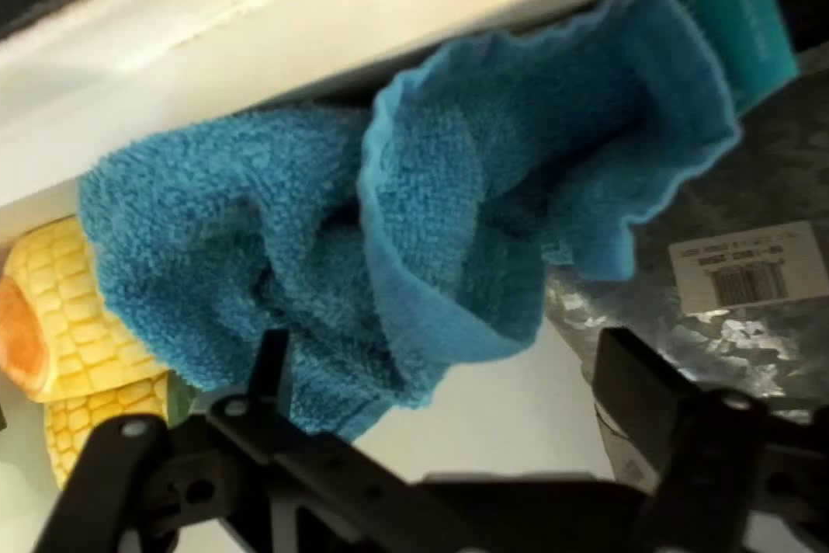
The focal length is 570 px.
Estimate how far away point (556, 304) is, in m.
0.275
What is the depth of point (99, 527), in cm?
8.3
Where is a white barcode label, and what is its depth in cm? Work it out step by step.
Location: (752, 265)
Edge pixels: (744, 231), (756, 304)
Size in the image = √((756 − 744)² + (304 − 231)²) = 74 px
Real size ≈ 3.1 cm
Depth = focal length × real size / size in the image = 570 × 3.1 / 74 = 23.9 cm
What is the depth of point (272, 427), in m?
0.107
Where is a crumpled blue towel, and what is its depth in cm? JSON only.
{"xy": [305, 249], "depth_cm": 14.2}
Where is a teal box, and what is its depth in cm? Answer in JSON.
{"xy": [744, 48], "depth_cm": 12.0}
